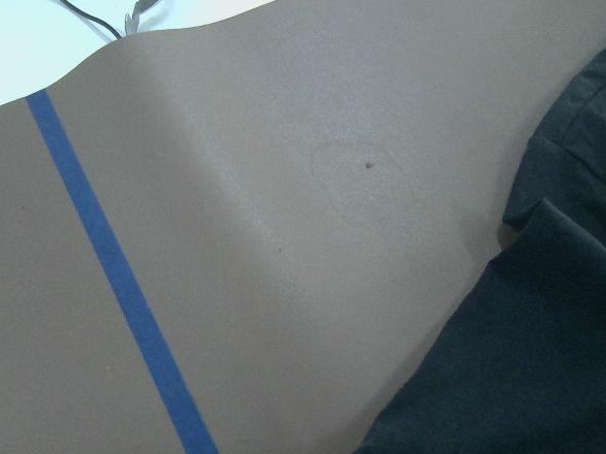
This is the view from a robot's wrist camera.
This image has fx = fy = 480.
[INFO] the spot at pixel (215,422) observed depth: 0.22 meters
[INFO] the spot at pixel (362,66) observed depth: 0.29 meters
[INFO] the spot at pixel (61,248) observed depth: 0.25 meters
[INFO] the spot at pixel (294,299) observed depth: 0.25 meters
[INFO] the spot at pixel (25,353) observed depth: 0.23 meters
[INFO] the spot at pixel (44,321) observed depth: 0.23 meters
